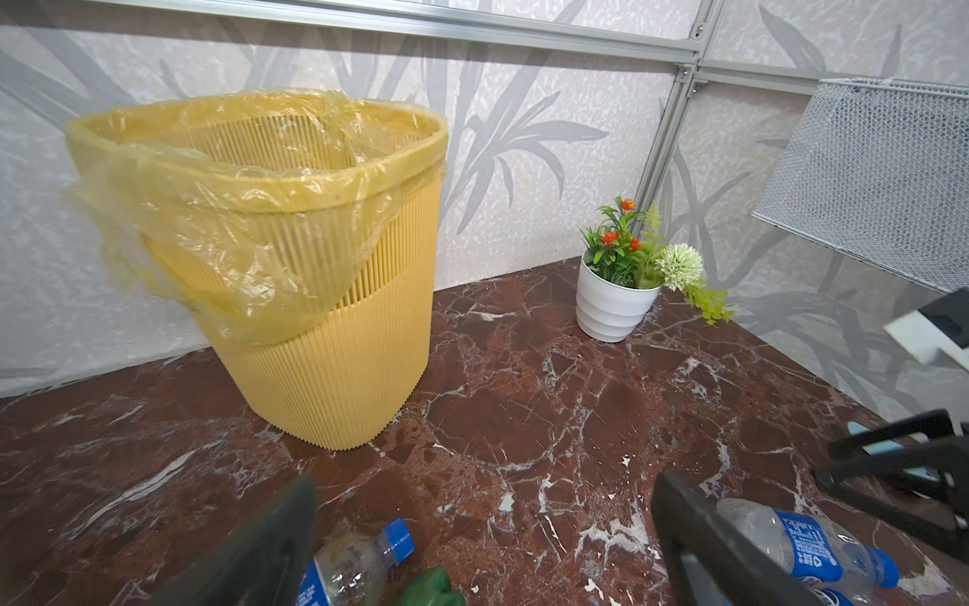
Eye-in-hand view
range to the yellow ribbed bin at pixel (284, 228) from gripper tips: 188 mm.
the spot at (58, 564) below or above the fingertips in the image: Below.
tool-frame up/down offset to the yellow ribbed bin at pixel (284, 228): Up: 32 mm.
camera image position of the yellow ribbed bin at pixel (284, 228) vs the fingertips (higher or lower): Higher.
